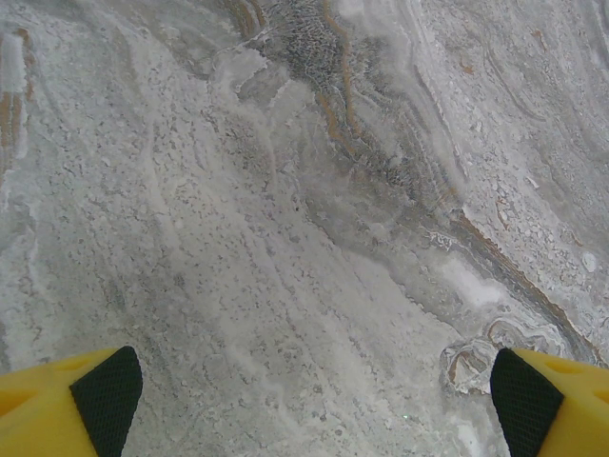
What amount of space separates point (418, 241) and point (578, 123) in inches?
5.31

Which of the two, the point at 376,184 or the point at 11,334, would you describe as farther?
the point at 376,184

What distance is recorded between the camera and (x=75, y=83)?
0.403 feet

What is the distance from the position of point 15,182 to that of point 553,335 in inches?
8.98

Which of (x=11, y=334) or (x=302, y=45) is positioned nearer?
(x=11, y=334)

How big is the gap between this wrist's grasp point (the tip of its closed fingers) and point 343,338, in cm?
5.1

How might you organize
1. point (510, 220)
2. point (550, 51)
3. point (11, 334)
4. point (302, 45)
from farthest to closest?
point (550, 51)
point (510, 220)
point (302, 45)
point (11, 334)

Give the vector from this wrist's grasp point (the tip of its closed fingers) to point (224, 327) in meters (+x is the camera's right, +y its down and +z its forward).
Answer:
(-0.030, -0.001, 0.034)

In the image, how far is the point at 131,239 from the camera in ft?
0.398

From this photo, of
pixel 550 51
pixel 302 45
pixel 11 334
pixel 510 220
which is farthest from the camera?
pixel 550 51

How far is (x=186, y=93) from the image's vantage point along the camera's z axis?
5.32 inches

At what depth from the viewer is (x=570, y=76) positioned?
215 millimetres

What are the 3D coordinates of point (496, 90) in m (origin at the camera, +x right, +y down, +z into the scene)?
(0.097, -0.071, 0.191)

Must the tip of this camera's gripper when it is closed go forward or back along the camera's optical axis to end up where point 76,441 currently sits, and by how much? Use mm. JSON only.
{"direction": "back", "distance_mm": 23}

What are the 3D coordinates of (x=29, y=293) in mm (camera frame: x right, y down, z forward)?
(-83, 19, 109)

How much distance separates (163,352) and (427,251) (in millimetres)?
111

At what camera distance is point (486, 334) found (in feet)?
0.542

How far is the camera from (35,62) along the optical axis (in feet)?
0.393

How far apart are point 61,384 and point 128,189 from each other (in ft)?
0.227

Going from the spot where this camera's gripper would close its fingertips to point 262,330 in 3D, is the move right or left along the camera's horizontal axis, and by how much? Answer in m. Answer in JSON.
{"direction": "left", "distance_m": 0.018}

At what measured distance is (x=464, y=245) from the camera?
0.169m

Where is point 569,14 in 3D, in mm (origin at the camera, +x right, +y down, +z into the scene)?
(157, -130, 223)

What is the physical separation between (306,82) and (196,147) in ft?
0.177

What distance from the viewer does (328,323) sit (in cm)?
14.0

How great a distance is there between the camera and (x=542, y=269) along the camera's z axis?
7.22 inches

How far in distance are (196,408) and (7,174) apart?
0.093m
